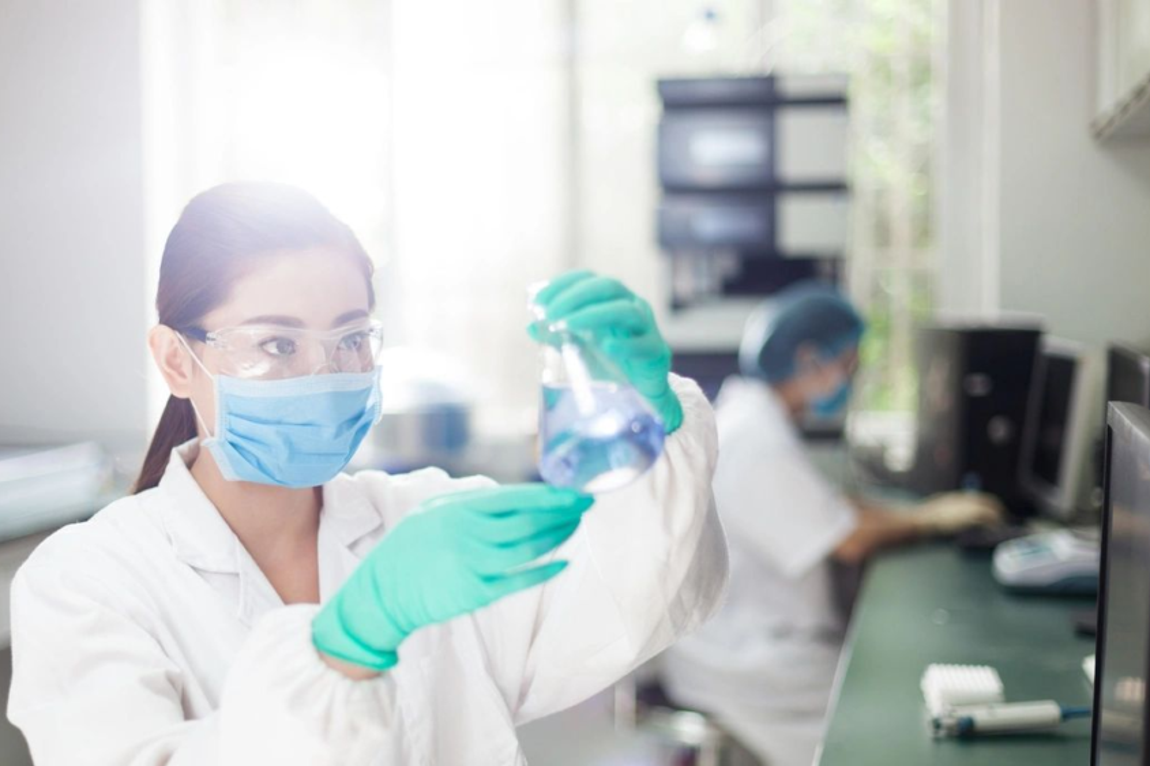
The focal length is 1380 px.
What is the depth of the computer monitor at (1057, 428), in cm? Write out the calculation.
Edge pixels: (1074, 342), (1052, 518)
Real span ≈ 38.6 cm
Span in the image = sqrt((1074 - 1052)^2 + (518 - 342)^2) = 177 px
Depth = focal length * real span / span in the image = 1380 * 38.6 / 177 = 300.9 cm
